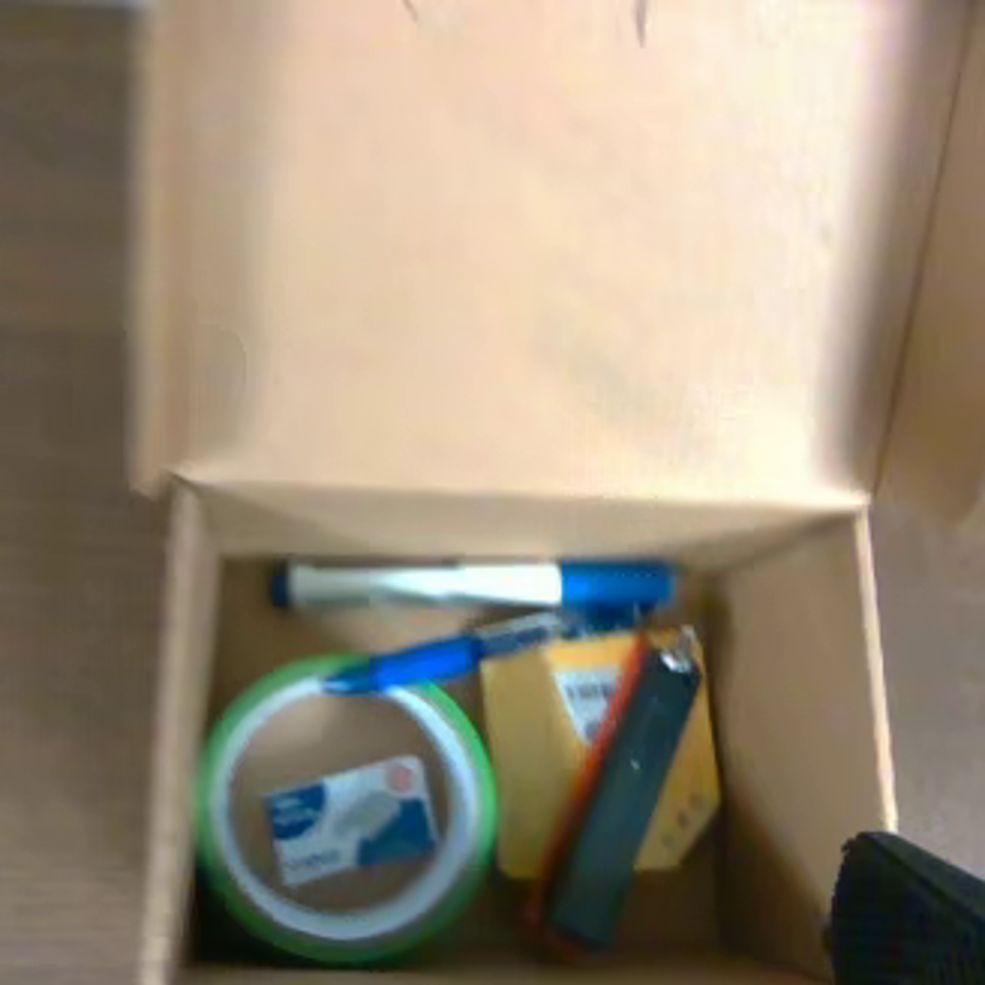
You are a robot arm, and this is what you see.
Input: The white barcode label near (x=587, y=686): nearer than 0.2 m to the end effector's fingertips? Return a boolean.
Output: false
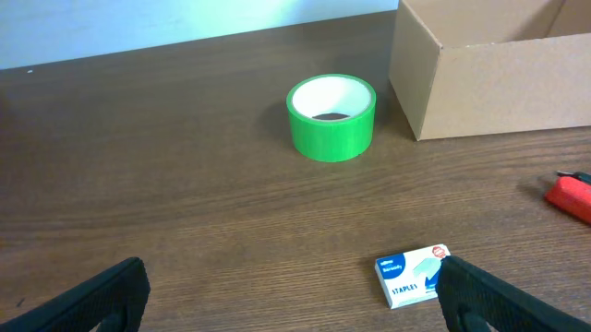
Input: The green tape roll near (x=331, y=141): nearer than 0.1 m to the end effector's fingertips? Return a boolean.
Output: false
